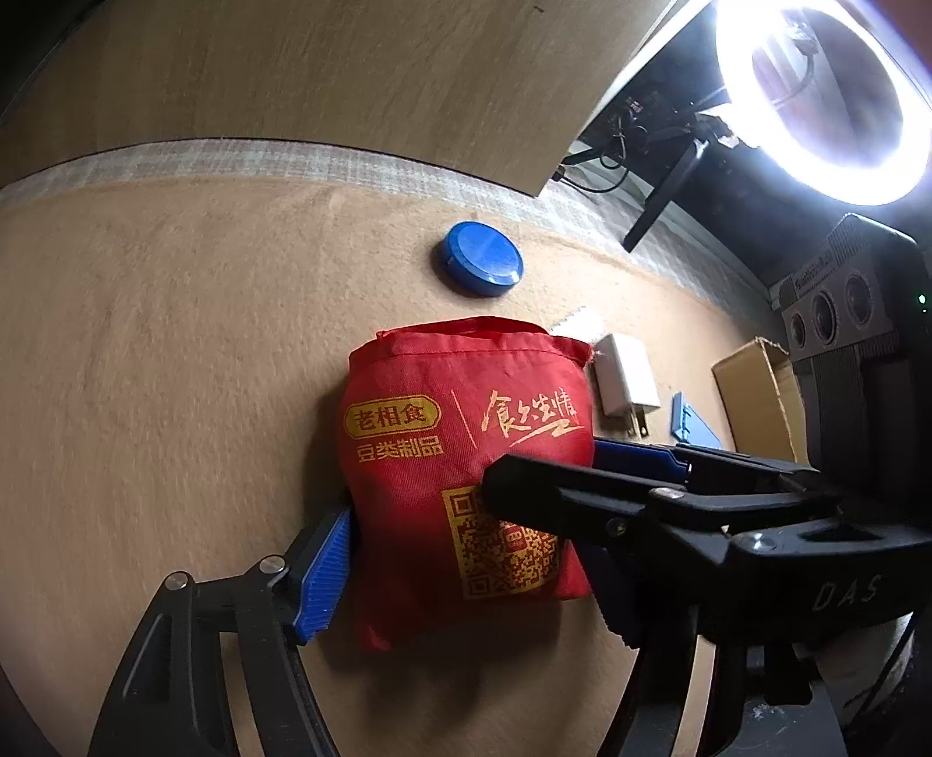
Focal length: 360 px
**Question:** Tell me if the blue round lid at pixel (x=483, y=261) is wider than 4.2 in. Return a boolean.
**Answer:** False

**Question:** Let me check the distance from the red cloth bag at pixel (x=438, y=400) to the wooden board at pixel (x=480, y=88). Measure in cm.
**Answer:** 22.6 cm.

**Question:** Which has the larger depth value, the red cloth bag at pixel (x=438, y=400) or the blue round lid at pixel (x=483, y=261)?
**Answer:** The blue round lid.

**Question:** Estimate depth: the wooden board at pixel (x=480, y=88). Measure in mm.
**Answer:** 180 mm.

